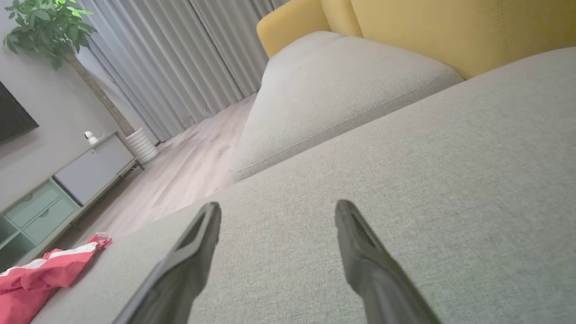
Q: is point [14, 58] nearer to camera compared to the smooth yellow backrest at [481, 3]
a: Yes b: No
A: b: No
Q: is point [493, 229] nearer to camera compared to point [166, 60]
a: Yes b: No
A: a: Yes
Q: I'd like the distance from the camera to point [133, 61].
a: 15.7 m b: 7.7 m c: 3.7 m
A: c: 3.7 m
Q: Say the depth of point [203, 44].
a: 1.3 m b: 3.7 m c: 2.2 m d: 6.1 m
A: b: 3.7 m
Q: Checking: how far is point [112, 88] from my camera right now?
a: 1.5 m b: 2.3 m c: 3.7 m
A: c: 3.7 m
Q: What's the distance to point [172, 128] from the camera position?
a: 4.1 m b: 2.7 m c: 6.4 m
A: a: 4.1 m
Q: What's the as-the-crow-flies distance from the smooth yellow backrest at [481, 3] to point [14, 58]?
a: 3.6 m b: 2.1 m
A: a: 3.6 m
